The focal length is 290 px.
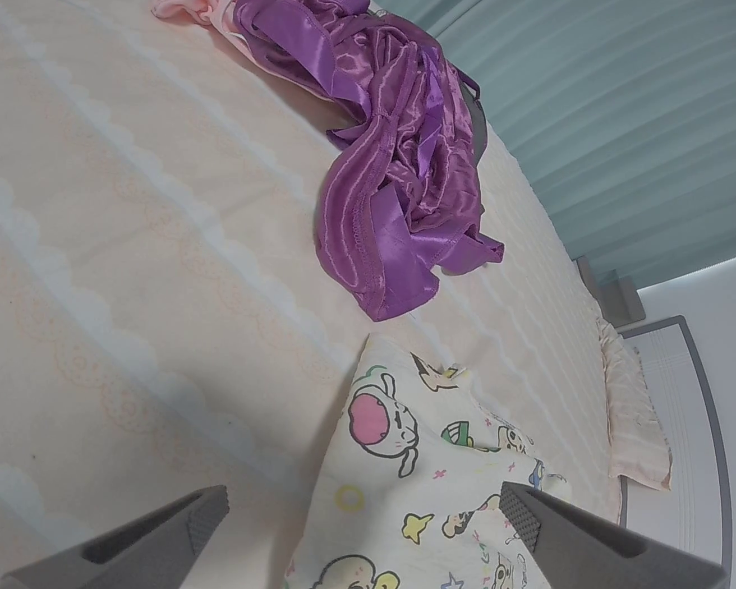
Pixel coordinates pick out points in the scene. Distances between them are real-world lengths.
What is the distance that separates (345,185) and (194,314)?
0.14 meters

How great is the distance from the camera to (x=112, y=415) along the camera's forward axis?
0.09 metres

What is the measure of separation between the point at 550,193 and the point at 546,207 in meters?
0.08

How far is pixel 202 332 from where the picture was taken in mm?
126

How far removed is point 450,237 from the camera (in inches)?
10.04

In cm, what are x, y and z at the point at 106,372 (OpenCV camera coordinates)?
(-10.8, 2.7, 9.1)

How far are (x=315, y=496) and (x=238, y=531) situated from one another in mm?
40

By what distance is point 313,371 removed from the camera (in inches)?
6.15

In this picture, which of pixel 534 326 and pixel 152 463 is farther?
pixel 534 326

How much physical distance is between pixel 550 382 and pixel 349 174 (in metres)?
0.44

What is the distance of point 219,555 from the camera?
85 millimetres

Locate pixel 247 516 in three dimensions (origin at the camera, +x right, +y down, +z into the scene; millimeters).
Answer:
(-55, 98, 101)

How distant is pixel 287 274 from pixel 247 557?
0.500 feet

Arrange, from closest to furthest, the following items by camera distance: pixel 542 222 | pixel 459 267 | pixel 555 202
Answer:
pixel 459 267, pixel 542 222, pixel 555 202

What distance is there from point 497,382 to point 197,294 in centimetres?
29.4

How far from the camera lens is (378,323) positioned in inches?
8.06

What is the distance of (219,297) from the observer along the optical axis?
138mm

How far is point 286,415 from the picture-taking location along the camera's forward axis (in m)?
0.14

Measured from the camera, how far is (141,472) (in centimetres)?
8.3

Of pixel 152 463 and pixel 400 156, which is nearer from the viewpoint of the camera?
pixel 152 463

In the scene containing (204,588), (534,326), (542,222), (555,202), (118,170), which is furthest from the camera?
(555,202)

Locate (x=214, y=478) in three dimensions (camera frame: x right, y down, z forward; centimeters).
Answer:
(-6.8, 7.8, 10.1)

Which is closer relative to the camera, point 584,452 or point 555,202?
point 584,452
